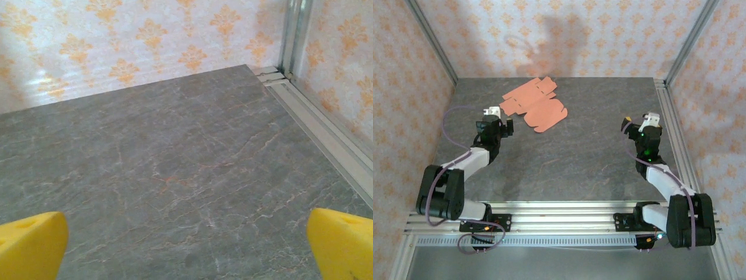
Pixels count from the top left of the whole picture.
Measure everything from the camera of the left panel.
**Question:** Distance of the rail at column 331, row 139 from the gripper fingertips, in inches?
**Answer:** 13.3

